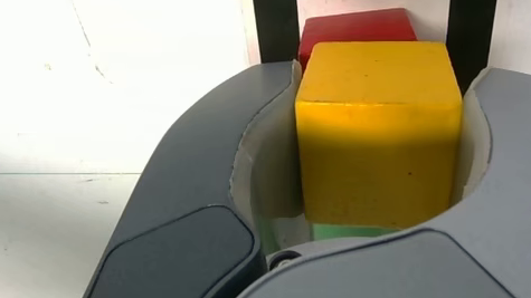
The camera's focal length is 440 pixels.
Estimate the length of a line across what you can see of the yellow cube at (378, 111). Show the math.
Physical span ≈ 5.1 cm
Endpoints: (378, 42), (378, 226)
Span in the image = 226 − 42 = 184 px
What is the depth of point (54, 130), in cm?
22.3
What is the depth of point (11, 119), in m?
0.22
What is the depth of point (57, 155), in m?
0.23
